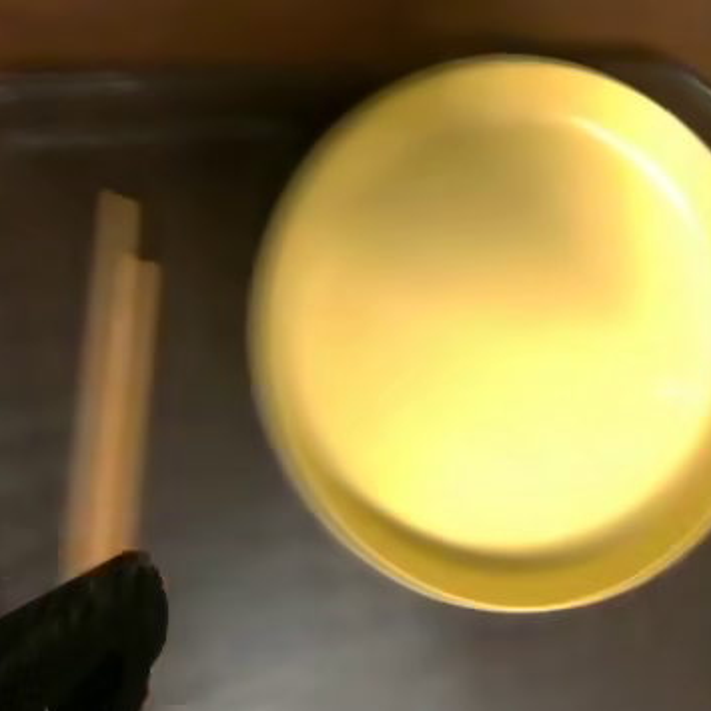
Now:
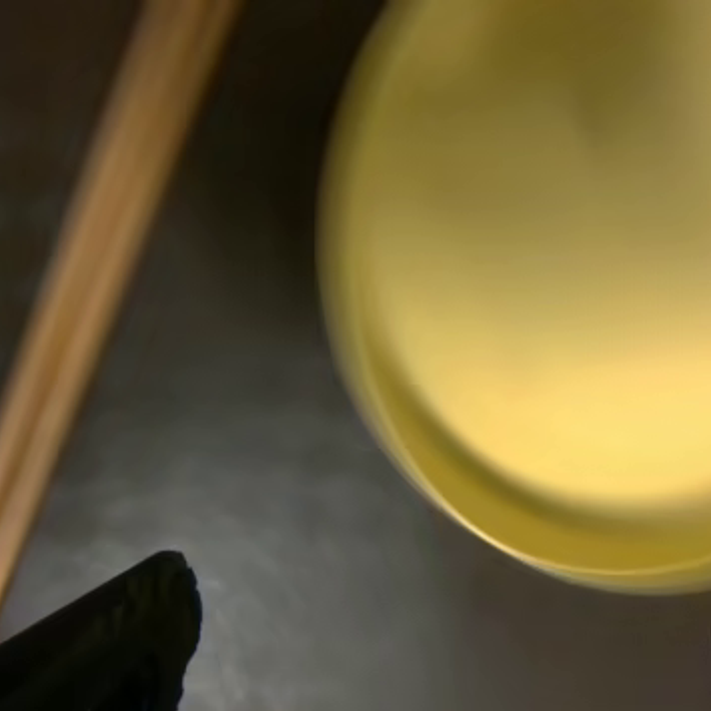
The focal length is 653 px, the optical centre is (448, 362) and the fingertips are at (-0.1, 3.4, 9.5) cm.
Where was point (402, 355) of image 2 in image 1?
[344, 470]
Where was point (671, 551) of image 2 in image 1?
[628, 564]
